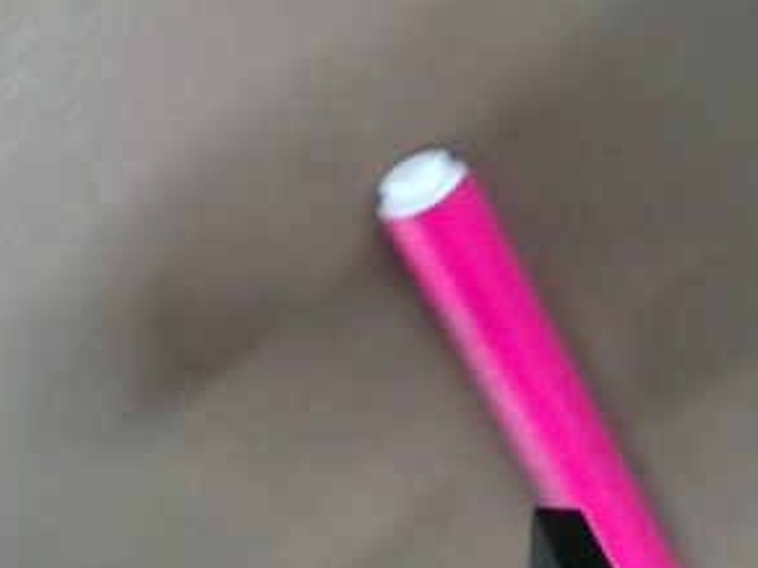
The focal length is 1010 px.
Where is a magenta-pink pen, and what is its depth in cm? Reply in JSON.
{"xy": [433, 212], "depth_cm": 17.1}
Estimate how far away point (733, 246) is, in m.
0.180
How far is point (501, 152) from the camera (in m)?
0.177
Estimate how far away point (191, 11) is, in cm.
17.3
